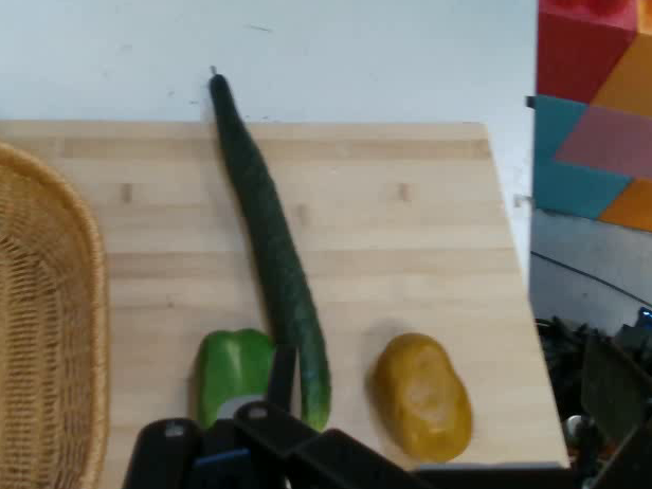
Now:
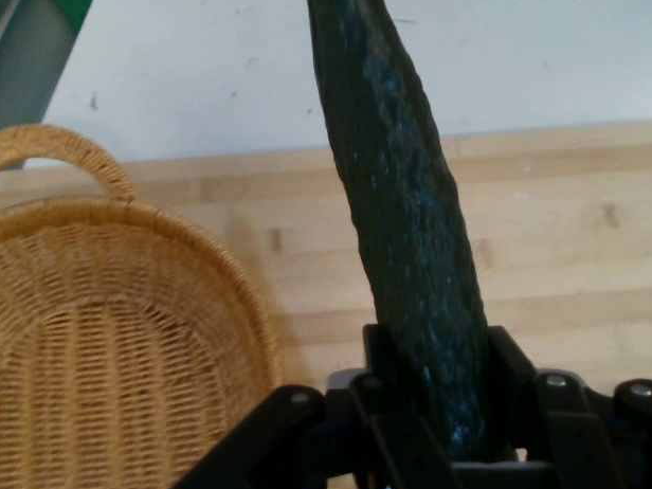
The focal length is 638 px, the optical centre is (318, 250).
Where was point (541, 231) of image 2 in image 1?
[349, 200]
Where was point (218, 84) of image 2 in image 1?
[93, 63]
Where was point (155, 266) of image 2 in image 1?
[11, 202]
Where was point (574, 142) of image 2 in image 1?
[384, 135]
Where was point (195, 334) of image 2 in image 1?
[42, 263]
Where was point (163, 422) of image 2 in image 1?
[4, 333]
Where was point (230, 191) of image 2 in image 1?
[90, 150]
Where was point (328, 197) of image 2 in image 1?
[177, 161]
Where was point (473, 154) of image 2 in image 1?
[303, 137]
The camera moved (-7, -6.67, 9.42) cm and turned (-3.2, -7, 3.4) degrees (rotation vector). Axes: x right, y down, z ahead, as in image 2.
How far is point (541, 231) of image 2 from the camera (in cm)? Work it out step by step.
In image 1: (349, 200)
Lens distortion: small
Without the rotation = (349, 200) rotated by (3.2, 7, -3.4) degrees = (424, 159)
Parallax in x = 424 − 541 = -117 px
Pixels from centre = 424 − 318 = 106 px
Depth = (focal length × move right − pixels from centre × move ahead) / parallax = (638 × (-7) − 106 × 9.42) / (-117) = (-4466 − 998.52) / (-117) = -5464.52 / (-117) = 46.7 cm
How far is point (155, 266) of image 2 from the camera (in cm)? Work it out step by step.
In image 1: (11, 202)
Lens distortion: small
Without the rotation = (11, 202) rotated by (3.2, 7, -3.4) degrees = (98, 184)
Parallax in y = 184 − 266 = -82 px
Pixels from centre = 184 − 250 = -66 px
Depth = (focal length × move down − pixels from centre × move ahead) / parallax = (638 × (-6.67) − (-66) × 9.42) / (-82) = (-4255.46 − (-621.72)) / (-82) = -3633.74 / (-82) = 44.3 cm
